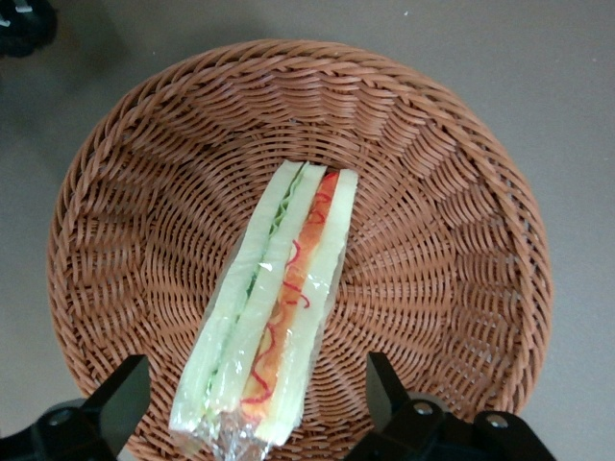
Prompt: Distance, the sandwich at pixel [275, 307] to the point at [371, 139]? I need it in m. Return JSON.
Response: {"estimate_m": 0.12}

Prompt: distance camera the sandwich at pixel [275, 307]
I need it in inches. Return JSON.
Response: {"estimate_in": 7}

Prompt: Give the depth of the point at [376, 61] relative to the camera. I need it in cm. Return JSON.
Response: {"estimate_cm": 18}

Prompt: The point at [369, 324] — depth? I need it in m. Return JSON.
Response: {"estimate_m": 0.25}

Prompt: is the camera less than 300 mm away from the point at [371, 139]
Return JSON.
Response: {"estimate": true}

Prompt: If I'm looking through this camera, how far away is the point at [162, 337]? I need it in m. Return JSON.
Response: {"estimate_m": 0.28}

